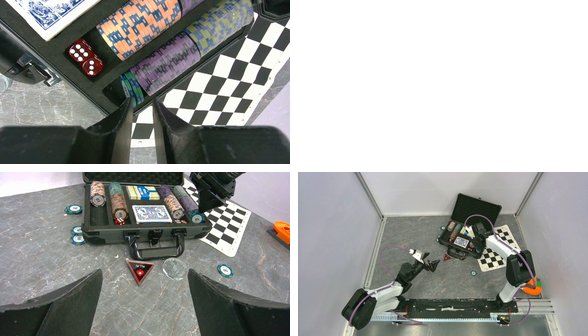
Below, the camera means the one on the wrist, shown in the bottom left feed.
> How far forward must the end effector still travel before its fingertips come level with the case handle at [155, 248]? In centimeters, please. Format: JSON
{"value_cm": 15}
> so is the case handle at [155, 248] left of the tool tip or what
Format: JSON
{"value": false}
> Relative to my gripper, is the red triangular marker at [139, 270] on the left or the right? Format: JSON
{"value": "left"}
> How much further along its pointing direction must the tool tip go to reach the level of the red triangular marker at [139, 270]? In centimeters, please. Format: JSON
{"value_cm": 10}
